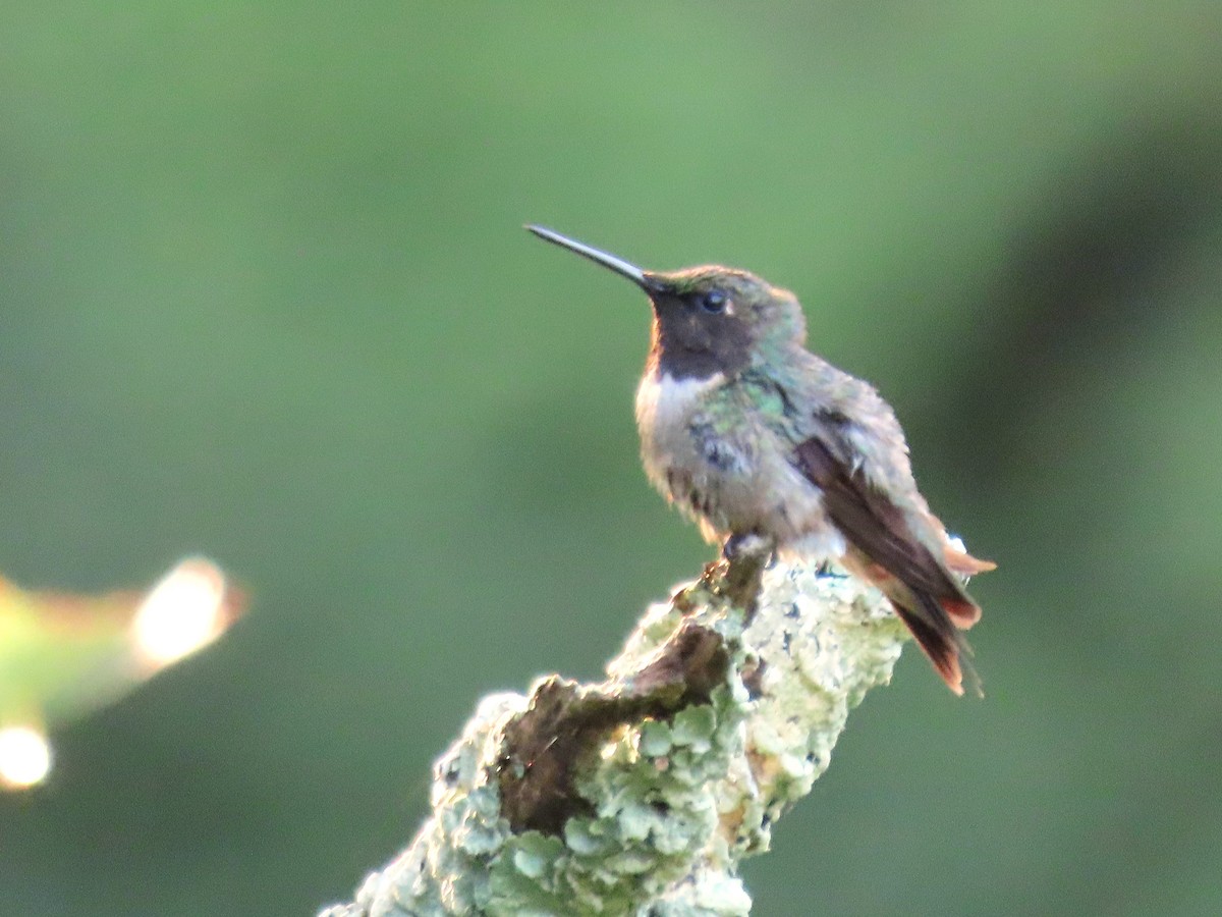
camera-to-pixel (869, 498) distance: 10.0 inches.
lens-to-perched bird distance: 9.9 inches.
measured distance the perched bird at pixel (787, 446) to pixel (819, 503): 0.3 inches.
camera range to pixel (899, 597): 9.5 inches.
